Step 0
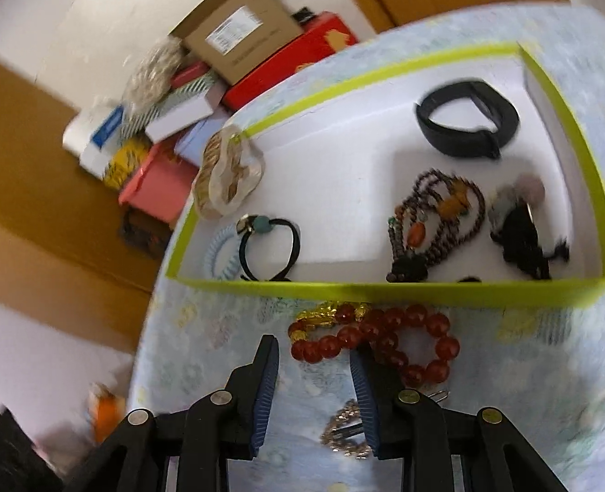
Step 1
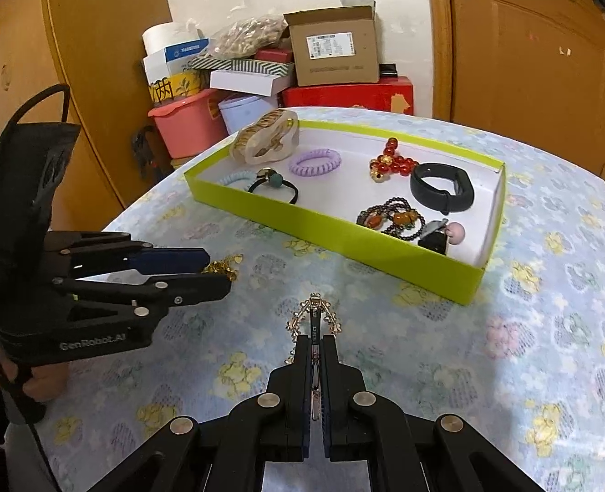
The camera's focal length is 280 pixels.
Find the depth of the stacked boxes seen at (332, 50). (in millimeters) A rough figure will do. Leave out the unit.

673

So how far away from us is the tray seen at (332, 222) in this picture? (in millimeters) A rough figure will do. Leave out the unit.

173

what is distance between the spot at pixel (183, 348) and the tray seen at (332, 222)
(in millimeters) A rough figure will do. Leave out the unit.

122

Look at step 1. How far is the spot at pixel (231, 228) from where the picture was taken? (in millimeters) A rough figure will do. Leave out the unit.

238

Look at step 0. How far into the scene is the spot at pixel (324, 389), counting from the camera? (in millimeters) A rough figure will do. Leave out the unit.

124

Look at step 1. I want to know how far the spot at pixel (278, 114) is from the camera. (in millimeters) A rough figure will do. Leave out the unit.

303

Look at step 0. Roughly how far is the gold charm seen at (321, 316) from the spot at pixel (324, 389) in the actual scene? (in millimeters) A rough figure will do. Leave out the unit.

37

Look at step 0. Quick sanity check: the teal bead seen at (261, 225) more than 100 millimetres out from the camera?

Yep

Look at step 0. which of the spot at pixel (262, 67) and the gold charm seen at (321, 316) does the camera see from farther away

spot at pixel (262, 67)

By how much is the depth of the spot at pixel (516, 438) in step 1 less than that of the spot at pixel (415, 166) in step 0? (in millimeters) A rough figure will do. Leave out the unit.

66

